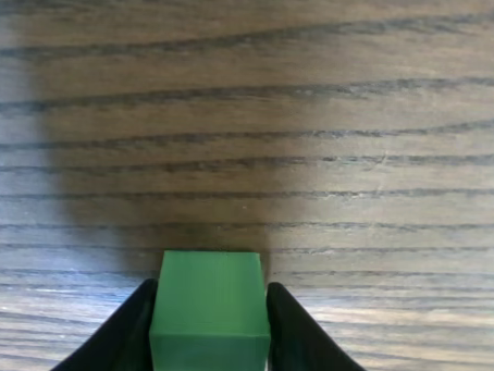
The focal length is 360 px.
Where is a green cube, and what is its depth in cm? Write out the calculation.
Position in the image: (210, 328)
Edges: (153, 317), (267, 317)
Size in pixels = 267 - 153 = 114 px
Actual size ≈ 2.5 cm
Distance from the camera = focal length × actual size / size in pixels = 360 × 2.5 / 114 = 7.9 cm
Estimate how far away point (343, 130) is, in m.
0.081
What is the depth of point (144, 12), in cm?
6.9
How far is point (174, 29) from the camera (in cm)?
7.1
